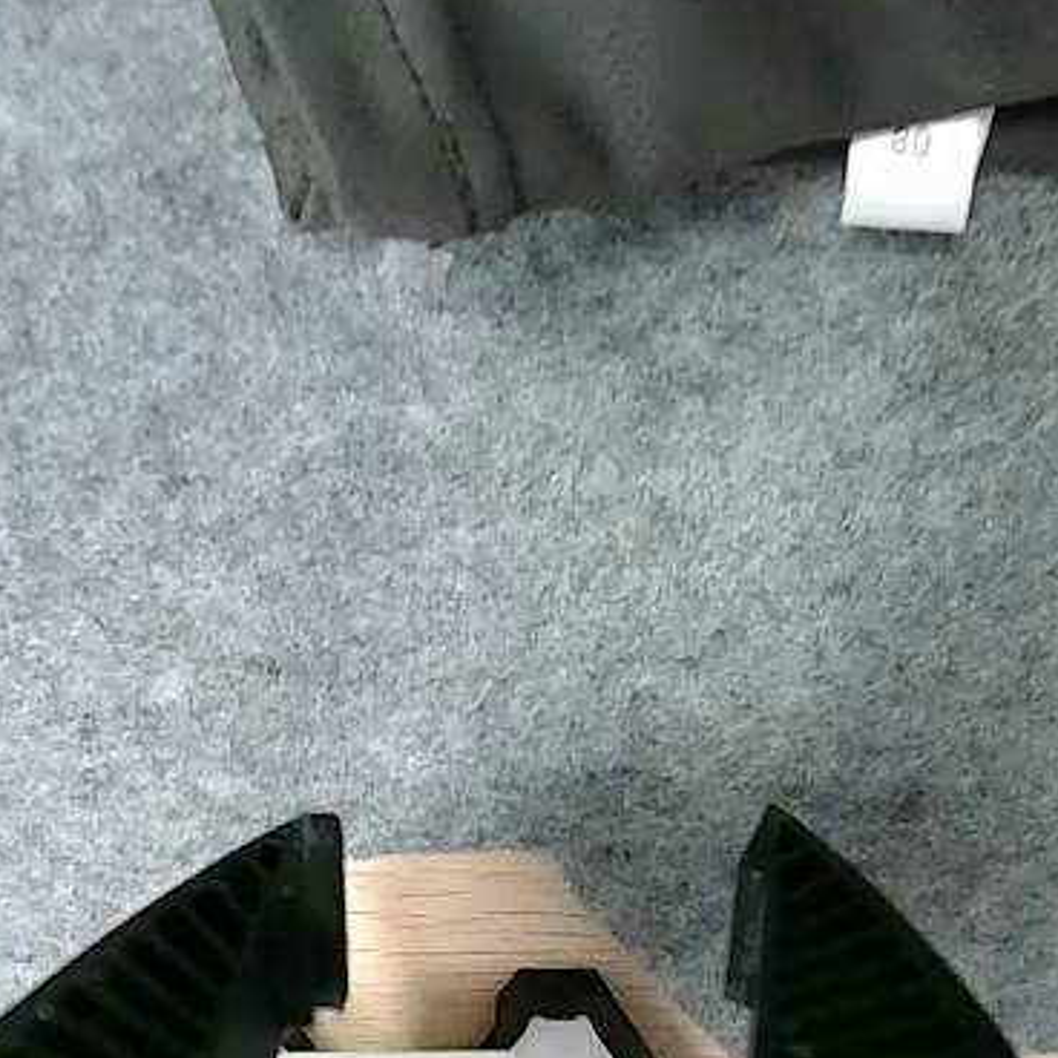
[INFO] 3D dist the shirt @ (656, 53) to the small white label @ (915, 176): 3 cm
